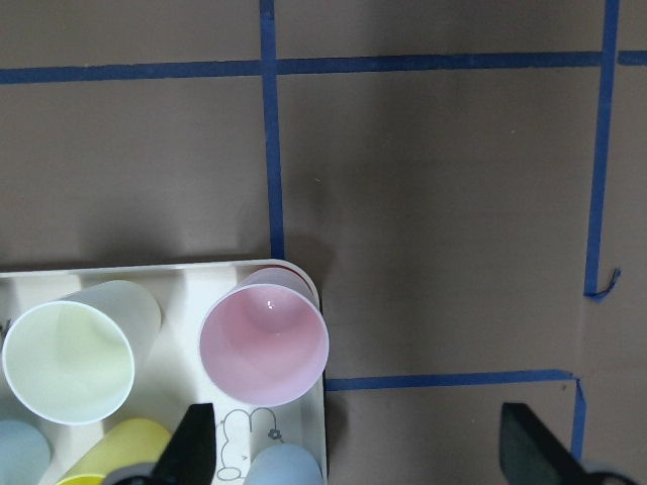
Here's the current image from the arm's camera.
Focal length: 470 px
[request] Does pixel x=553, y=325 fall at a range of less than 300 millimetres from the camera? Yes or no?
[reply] no
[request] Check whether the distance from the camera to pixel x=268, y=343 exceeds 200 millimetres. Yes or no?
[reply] yes
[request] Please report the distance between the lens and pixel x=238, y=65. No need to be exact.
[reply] 322 millimetres
